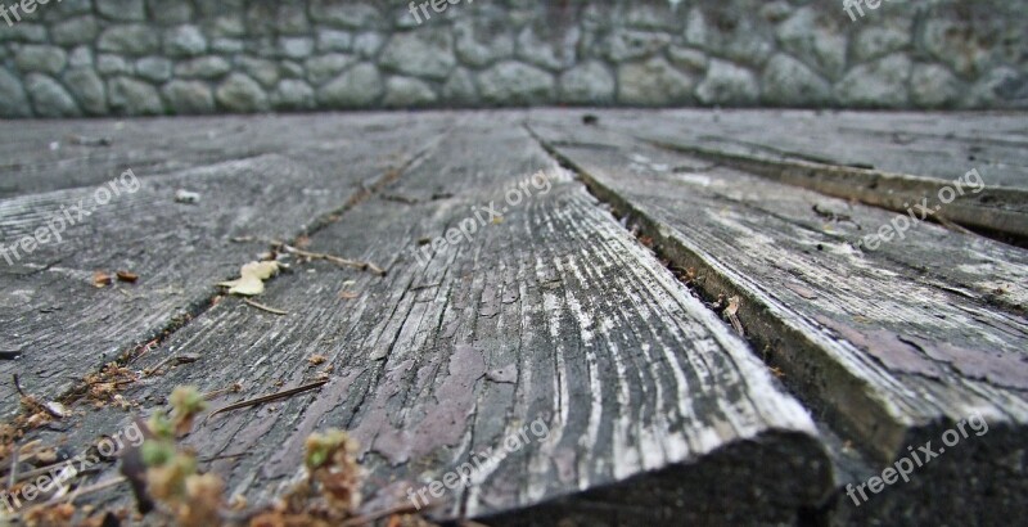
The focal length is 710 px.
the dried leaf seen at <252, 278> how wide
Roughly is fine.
15 millimetres
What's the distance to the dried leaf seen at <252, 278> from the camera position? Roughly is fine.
322 millimetres
